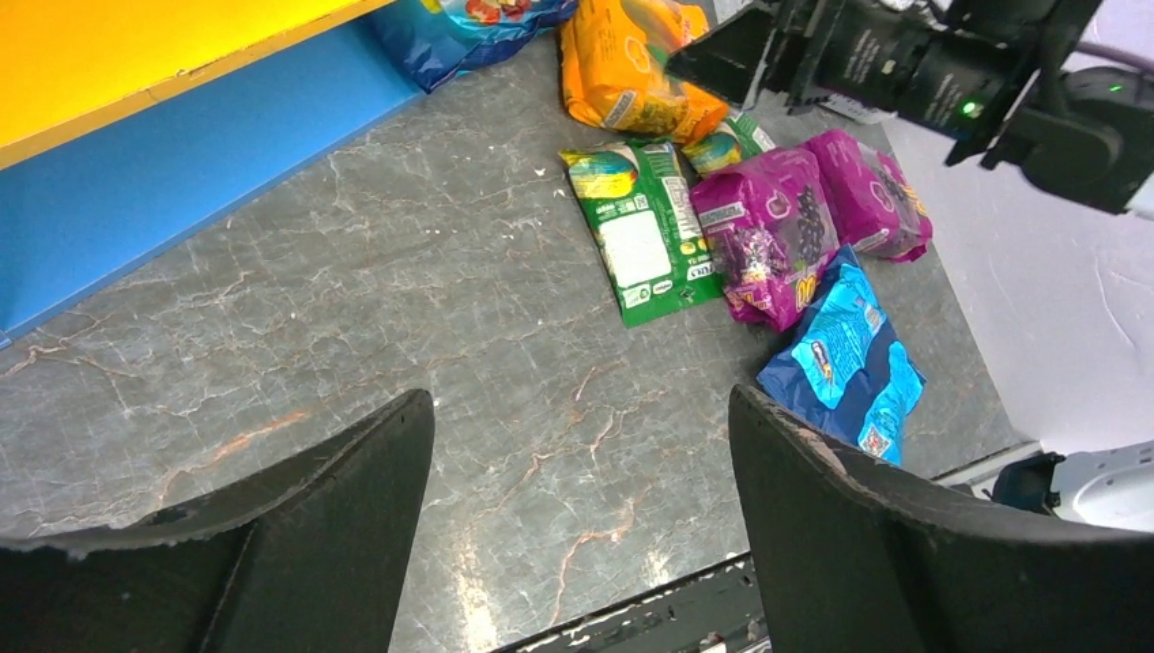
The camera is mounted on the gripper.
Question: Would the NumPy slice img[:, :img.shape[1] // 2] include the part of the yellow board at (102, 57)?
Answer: Yes

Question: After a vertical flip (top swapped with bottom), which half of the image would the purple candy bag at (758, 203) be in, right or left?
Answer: Right

